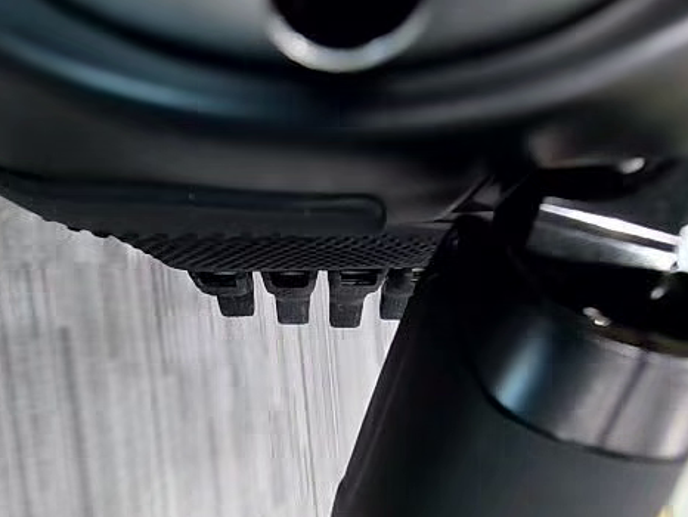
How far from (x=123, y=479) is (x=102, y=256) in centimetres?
34.0

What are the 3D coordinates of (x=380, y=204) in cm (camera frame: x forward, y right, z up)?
(6.4, 0.5, 0.7)

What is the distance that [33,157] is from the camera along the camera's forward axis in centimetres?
5.7

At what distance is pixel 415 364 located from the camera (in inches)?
2.63

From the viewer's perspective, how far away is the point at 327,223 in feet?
0.222

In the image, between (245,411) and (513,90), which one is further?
(245,411)

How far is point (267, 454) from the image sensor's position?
85.9 cm

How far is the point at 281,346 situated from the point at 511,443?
2.863 feet

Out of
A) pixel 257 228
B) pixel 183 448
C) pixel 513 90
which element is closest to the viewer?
pixel 513 90

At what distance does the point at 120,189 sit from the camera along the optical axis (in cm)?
6.3

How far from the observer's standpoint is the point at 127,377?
649 mm

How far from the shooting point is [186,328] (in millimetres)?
735

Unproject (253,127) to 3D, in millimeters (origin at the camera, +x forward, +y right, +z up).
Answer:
(54, -11, 15)

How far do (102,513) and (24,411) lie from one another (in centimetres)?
19.9

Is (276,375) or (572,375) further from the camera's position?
(276,375)

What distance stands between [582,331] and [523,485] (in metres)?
0.023

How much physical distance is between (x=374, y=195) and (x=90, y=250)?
26.23 inches

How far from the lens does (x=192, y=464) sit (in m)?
0.726

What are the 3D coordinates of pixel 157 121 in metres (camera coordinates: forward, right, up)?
(0.053, -0.022, 0.016)

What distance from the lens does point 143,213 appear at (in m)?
0.067

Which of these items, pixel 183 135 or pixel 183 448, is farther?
pixel 183 448

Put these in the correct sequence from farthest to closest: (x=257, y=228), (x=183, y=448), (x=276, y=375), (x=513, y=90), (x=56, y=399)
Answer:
(x=276, y=375)
(x=183, y=448)
(x=56, y=399)
(x=257, y=228)
(x=513, y=90)

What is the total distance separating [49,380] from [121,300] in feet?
0.479
